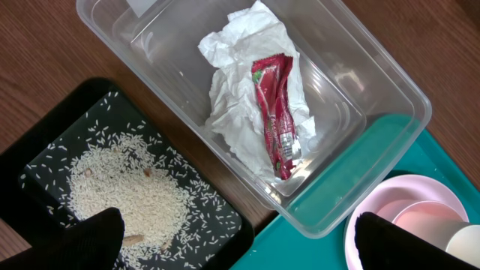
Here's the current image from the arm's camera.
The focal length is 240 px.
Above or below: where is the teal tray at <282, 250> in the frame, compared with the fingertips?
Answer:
below
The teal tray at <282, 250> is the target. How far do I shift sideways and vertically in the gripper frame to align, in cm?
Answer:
right by 5.7 centimeters / down by 21.4 centimeters
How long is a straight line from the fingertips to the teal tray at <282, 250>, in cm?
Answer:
27.2 centimeters
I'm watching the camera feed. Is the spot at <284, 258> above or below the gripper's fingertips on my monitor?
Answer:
below
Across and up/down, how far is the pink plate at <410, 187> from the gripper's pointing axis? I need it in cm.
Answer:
right by 24.2 centimeters / down by 14.4 centimeters
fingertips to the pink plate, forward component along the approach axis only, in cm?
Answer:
20.7 centimeters
